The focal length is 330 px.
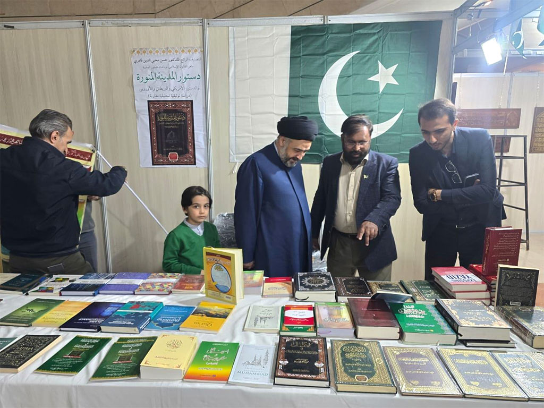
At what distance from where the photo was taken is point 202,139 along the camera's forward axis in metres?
3.09

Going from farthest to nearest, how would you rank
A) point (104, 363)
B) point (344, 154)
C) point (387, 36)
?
point (387, 36)
point (344, 154)
point (104, 363)

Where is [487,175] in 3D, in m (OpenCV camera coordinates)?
(1.40, -0.19, 2.16)

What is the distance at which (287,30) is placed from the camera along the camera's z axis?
9.43 feet

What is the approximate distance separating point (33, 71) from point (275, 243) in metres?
2.82

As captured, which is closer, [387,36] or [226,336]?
[226,336]

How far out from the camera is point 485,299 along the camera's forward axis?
1.41m

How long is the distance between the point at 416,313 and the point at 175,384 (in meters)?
0.87

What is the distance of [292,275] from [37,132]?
1696 mm

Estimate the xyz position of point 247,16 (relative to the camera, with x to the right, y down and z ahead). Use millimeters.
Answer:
(-279, -2167, 3838)

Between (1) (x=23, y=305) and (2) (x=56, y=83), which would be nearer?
(1) (x=23, y=305)

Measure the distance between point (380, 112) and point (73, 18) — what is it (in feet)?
12.2

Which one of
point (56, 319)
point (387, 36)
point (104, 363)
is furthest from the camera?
point (387, 36)

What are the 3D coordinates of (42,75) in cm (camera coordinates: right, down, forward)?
(-210, -118, 305)

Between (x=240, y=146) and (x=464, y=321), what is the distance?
92.0 inches

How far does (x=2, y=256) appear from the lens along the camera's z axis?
225 centimetres

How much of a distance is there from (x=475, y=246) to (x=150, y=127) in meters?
2.81

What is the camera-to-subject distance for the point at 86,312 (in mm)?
1318

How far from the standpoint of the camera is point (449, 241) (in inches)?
89.8

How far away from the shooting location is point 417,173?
95.0 inches

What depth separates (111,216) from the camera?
3256 millimetres

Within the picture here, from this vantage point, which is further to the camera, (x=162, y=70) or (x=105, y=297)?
(x=162, y=70)

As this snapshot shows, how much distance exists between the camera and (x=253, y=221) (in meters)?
1.99
